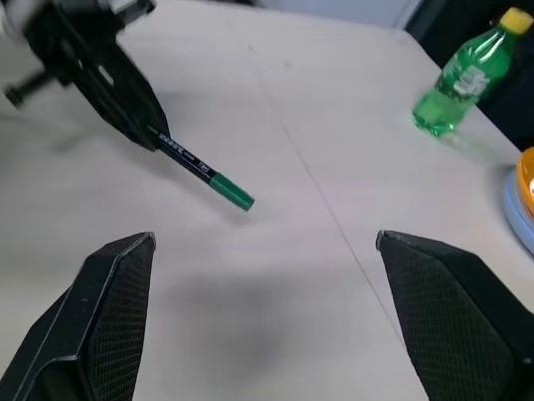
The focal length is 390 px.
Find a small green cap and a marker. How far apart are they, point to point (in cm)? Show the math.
Small green cap: at (221, 184), depth ≈ 30.0 cm
Marker: at (168, 145), depth ≈ 29.2 cm
Difference across the image ≈ 4.8 cm
Depth difference = 30.0 - 29.2 = 0.8 cm
Straight-line distance = sqrt(difference across the image^2 + depth difference^2) = sqrt(4.8^2 + 0.8^2) = 4.9 cm
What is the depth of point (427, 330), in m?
0.078
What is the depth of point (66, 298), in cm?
6.8
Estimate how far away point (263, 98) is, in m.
0.492
